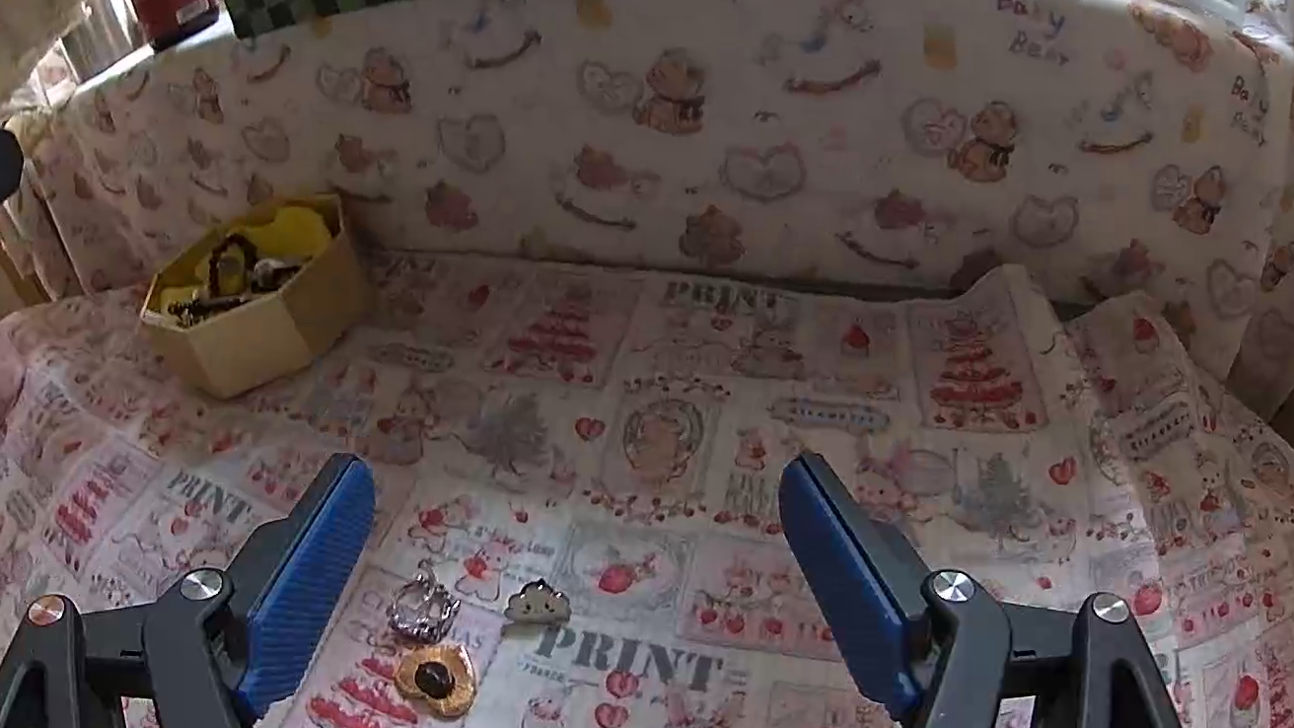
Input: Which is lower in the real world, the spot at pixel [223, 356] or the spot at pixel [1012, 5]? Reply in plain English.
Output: The one that's lower is the spot at pixel [223, 356].
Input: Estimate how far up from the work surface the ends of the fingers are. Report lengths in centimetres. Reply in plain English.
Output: The fingertips are 6.3 centimeters off the work surface.
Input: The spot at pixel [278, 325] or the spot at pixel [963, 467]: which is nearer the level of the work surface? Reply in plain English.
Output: The one that's lower is the spot at pixel [963, 467].
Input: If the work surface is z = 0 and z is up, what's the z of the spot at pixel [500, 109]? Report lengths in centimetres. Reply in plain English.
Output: Relative to the work surface, the height of the spot at pixel [500, 109] is 8.2 centimeters.
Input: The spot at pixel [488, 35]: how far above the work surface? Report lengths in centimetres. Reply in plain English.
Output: The spot at pixel [488, 35] is 11.8 centimeters above the work surface.
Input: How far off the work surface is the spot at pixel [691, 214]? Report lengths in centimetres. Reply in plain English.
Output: Relative to the work surface, the height of the spot at pixel [691, 214] is 2.9 centimeters.
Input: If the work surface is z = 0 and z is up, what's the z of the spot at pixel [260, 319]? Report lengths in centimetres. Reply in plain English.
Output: Measured up from the work surface, the spot at pixel [260, 319] is at 3.6 centimeters.
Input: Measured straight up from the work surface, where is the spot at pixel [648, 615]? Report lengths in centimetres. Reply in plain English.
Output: The spot at pixel [648, 615] is 0.0 centimeters above the work surface.
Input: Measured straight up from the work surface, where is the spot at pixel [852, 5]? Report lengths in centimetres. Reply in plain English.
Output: The spot at pixel [852, 5] is 12.7 centimeters above the work surface.
